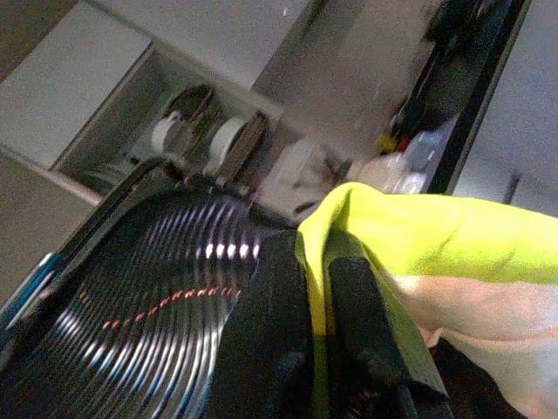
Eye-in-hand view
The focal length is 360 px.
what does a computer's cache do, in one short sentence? It keeps recently or often used data close at hand so it can be fetched faster.
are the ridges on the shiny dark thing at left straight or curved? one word Curved
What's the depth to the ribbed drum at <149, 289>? around 492 mm
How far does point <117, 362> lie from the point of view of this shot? around 455 mm
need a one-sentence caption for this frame A black gripper holds a bright cloth next to a dark ribbed object, with blurry shelves behind.
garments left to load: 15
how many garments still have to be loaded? 15 garments
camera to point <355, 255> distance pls around 77 mm
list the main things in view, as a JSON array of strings ["black gripper fingers", "yellow and pale pink cloth", "dark ribbed object", "open shelf with items", "white panels"]
